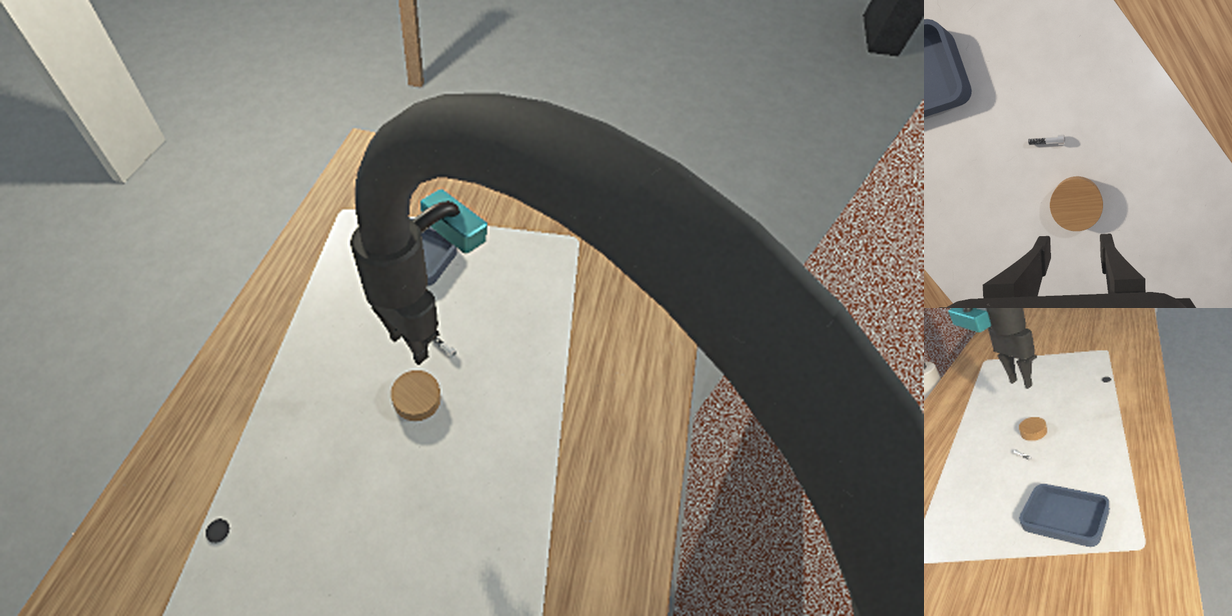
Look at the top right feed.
A string stretched from the bolt at pixel 1048,140 to the cylinder at pixel 1076,204 would measure 80 mm.
The 3D distance between point 1159,288 and point 1080,228 comes to 133 mm.
The camera sees the bolt at pixel 1048,140 at a depth of 252 mm.
